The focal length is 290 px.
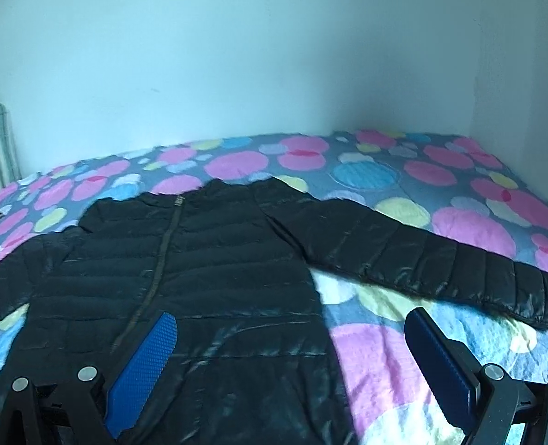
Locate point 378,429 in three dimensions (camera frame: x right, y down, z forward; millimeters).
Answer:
(82, 167, 173)

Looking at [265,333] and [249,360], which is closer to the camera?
[249,360]

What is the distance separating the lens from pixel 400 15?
0.641m

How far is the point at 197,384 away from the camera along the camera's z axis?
19.8 cm

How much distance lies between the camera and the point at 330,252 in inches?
13.76

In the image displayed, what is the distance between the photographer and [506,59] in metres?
0.552

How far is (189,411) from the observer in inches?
6.86

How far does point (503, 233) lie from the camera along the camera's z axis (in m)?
0.375

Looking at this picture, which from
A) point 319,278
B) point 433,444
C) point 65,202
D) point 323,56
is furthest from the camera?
point 323,56

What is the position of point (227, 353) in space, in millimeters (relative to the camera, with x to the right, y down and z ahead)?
(-42, 113, 225)

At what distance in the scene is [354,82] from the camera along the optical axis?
2.542ft

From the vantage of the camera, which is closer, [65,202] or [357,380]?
[357,380]

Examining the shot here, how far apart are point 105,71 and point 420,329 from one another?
1.031 m

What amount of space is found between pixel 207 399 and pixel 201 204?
350mm

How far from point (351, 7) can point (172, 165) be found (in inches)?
27.38

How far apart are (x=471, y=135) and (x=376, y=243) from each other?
2.730 feet

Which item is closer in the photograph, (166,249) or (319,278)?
(319,278)

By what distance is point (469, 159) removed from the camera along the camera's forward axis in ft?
2.185

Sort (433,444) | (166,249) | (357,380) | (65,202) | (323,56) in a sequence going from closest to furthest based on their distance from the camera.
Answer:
(433,444)
(357,380)
(166,249)
(65,202)
(323,56)

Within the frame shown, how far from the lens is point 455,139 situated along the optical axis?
2.627ft

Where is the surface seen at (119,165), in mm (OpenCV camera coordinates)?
(-470, -176, 762)

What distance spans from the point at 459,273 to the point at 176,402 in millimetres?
337

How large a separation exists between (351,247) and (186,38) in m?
0.768
